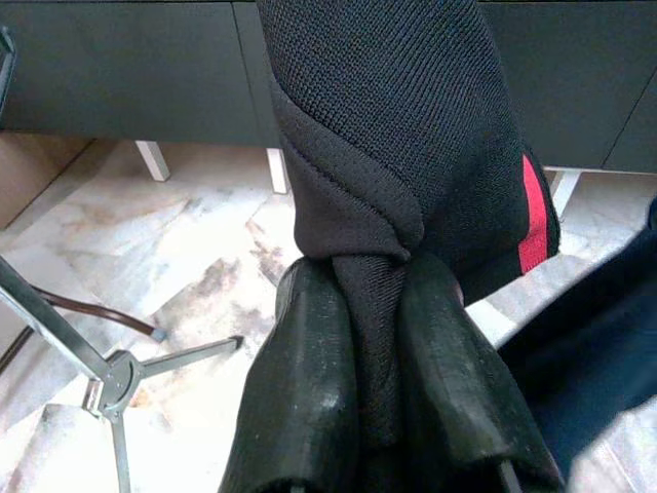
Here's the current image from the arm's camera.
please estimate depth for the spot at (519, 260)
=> 12.6 cm
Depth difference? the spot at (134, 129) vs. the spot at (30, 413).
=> 19.6 cm
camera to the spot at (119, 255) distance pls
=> 103.9 cm
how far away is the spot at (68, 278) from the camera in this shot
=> 99.5 cm
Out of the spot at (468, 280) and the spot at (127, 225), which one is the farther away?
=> The spot at (127, 225)
